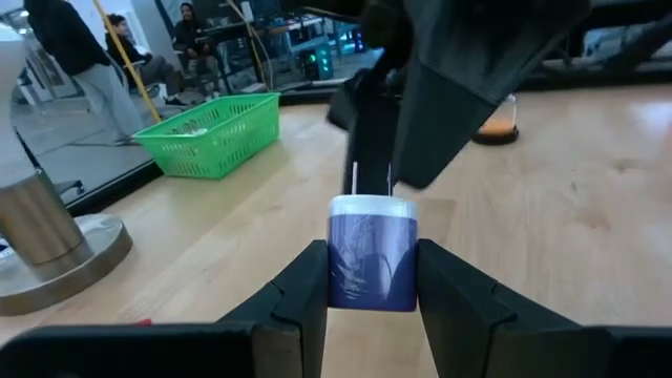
* **distance between the small purple-and-white block near (374, 261) and the point at (13, 184):** 0.26 m
* **camera range to the small purple-and-white block near (374, 261):** 0.10 m
* **the point at (536, 360) depth (from camera):** 0.05 m
* **the point at (13, 184) camera distance:** 0.22 m
* **far object the point at (243, 42) vs the point at (369, 252):** the point at (243, 42)
